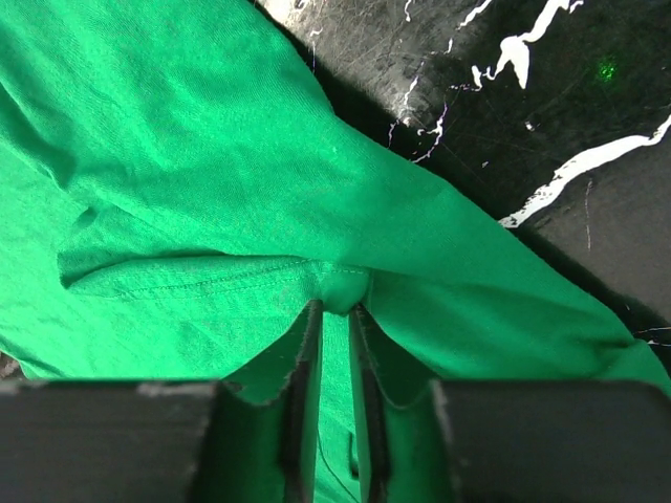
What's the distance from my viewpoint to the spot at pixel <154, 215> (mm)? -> 156
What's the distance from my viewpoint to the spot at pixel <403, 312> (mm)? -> 146
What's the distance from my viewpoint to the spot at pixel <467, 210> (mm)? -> 126
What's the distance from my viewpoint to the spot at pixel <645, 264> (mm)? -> 126
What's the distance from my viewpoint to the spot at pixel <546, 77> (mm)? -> 110
